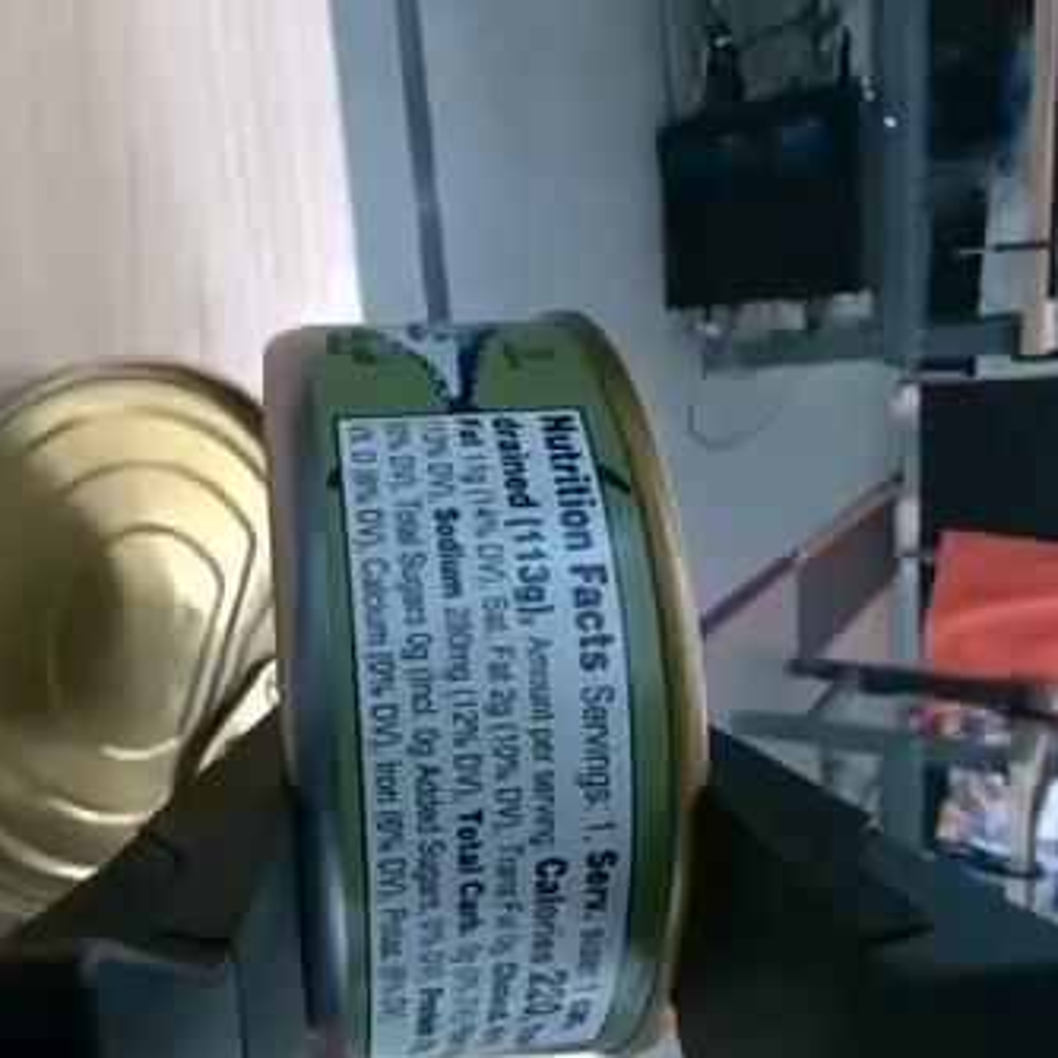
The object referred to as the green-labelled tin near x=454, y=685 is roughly 7 centimeters long.
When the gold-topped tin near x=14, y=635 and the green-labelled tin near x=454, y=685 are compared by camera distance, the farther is the gold-topped tin.
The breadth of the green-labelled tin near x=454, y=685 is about 3 centimeters.
